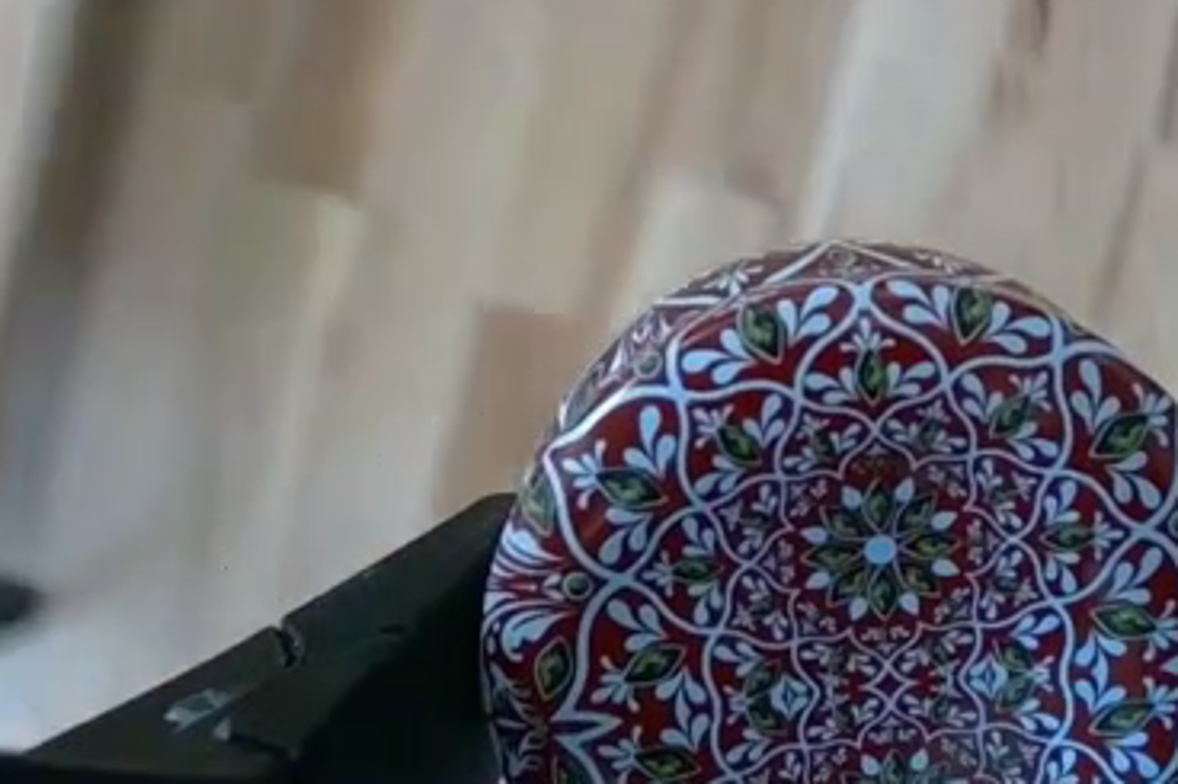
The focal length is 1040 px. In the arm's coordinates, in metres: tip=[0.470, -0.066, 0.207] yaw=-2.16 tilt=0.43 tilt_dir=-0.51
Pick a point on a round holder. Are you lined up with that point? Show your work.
Round holder: pixel (875, 590)
Spot straight below the gripper: (841, 570)
Gap right in the image ≈ 0.001 m
Gap up in the image ≈ 0.001 m
Image right, in the arm's axes = (cos(yaw), sin(yaw)) = (cos(-2.16), sin(-2.16)) = (-0.556, -0.831)
Image up, in the arm's axes = (-sin(yaw), cos(yaw)) = (0.831, -0.556)
Move = gap right × image right + gap up × image up = 0.001 × (-0.556, -0.831) + 0.001 × (0.831, -0.556) = (0.000, -0.001) m
Goal = tip + move = (0.470, -0.066) + (0.000, -0.001) = (0.470, -0.067) m
Length of the move = √(0.000² + (-0.001)²) = 0.001 m
Lined up (within 0.02 m)? 0.001 < 0.02, so yes
